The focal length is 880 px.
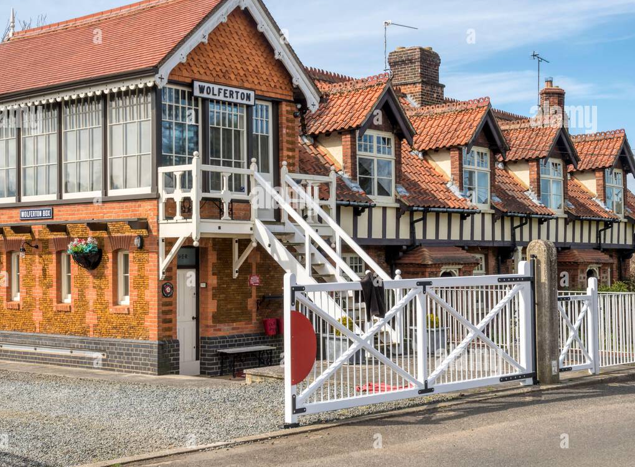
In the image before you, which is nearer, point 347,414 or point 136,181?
point 347,414

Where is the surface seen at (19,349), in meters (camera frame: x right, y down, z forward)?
(-6.54, 2.55, 19.21)

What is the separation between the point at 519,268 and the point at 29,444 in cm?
803

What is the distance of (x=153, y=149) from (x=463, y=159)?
10.7m

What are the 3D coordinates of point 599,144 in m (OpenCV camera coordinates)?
(10.08, -3.20, 32.04)

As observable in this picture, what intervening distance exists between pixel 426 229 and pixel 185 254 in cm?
773

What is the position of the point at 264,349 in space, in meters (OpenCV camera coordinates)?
(-1.05, 2.31, 17.69)

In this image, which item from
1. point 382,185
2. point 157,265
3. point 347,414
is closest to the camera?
point 347,414

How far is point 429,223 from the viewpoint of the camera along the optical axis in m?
23.0

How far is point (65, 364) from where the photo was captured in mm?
18198

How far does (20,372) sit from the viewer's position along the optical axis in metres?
17.3

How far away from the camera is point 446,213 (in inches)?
931

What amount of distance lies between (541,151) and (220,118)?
1320cm

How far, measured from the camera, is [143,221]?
54.2 feet

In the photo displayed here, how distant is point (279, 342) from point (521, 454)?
9.72 meters

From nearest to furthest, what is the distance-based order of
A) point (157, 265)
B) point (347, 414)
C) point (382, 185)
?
point (347, 414) < point (157, 265) < point (382, 185)

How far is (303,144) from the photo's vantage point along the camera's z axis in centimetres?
2169

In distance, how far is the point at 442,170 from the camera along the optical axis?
24837 mm

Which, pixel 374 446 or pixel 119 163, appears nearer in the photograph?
pixel 374 446

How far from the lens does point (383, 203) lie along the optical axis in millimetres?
21475

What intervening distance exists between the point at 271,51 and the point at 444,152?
770 centimetres

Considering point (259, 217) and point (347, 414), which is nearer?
point (347, 414)

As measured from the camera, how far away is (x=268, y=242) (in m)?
16.6
